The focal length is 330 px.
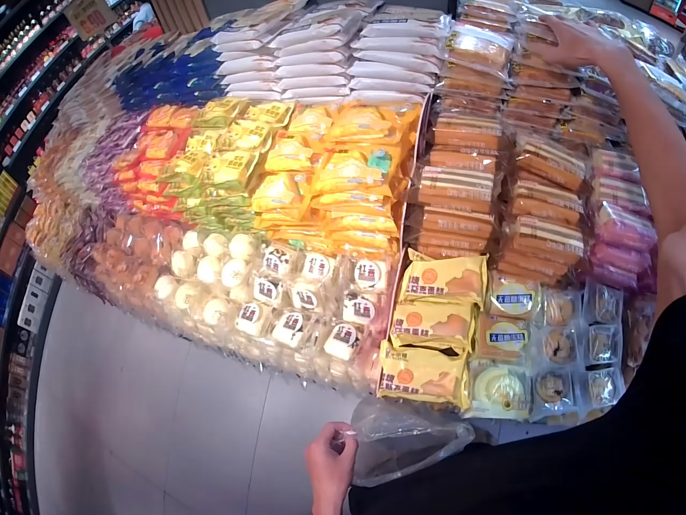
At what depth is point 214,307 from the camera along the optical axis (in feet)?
2.078

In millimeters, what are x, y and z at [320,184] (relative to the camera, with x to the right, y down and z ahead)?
(-38, -116, 524)

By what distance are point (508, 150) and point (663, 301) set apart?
0.362 metres

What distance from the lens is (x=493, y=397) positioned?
1.403 ft

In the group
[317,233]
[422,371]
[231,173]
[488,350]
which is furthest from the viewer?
[317,233]

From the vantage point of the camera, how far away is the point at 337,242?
0.631 meters

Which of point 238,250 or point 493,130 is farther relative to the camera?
point 238,250

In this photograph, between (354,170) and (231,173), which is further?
(231,173)

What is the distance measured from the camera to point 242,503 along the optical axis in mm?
1362

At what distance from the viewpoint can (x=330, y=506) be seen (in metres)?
0.383

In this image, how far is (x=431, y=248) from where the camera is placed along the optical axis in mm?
563

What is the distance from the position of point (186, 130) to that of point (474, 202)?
2.062 feet

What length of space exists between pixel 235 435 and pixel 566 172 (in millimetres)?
1862

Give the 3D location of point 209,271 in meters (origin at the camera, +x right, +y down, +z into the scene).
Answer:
(-0.301, 0.027, 0.701)

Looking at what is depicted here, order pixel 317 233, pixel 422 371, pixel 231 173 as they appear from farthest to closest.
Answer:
pixel 317 233 → pixel 231 173 → pixel 422 371

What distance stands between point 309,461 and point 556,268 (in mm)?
505

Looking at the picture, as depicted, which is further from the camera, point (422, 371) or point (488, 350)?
point (422, 371)

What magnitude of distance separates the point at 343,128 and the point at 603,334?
1.884ft

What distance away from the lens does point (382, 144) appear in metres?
0.516

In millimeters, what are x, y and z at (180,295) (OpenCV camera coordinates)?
(-359, 77, 659)

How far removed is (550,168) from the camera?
1.436 ft

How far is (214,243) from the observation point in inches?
28.88

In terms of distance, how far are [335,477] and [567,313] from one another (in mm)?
472
